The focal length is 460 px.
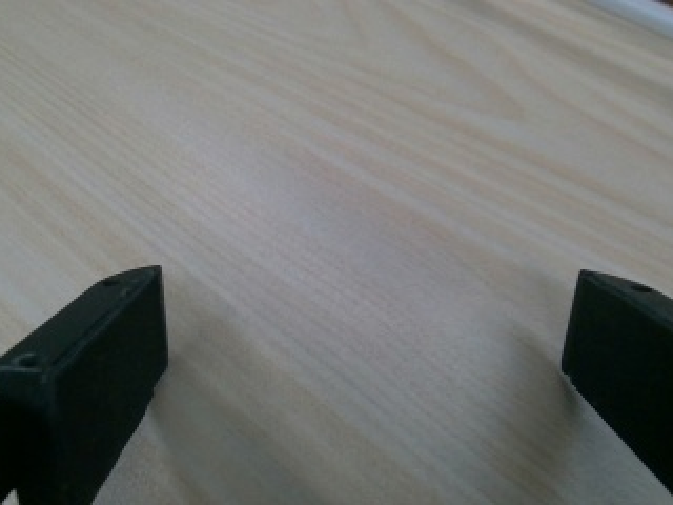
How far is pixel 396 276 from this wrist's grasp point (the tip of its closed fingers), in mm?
10

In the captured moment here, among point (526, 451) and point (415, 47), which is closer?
point (526, 451)

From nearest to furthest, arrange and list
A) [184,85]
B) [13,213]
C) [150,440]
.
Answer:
[150,440] < [13,213] < [184,85]

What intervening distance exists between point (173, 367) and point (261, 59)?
0.10 metres

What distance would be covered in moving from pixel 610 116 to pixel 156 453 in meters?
0.16

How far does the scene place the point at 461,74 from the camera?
0.15m

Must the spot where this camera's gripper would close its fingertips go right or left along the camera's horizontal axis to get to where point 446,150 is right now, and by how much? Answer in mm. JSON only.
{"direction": "right", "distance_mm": 27}

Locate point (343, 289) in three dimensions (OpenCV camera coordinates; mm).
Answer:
(2, 9, 111)

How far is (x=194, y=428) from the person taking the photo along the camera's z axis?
0.09m

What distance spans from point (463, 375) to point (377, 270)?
0.03m

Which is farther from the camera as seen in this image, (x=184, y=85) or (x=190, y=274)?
(x=184, y=85)

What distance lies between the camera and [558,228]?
0.404ft

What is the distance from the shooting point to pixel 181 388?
0.10 m

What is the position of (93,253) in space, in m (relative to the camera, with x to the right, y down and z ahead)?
(-0.060, 0.000, 0.111)

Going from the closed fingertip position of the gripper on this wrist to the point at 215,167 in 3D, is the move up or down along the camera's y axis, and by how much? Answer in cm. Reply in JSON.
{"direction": "up", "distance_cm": 3.0}

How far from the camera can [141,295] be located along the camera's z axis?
0.07m

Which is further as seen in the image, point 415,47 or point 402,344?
point 415,47

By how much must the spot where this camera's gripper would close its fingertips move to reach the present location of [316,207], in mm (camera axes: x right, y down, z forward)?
(-10, -18, 9)

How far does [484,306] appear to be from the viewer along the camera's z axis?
0.366 feet

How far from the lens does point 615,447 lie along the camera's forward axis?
9.8 centimetres

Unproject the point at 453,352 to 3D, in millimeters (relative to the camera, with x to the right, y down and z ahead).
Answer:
(27, 23, 106)

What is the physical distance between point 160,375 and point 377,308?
5.1 cm

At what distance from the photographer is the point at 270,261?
0.371 feet

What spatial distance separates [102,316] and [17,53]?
127 millimetres

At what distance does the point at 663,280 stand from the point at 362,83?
9.9 centimetres

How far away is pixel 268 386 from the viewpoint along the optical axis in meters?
0.10

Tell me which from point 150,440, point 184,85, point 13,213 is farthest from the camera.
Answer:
point 184,85
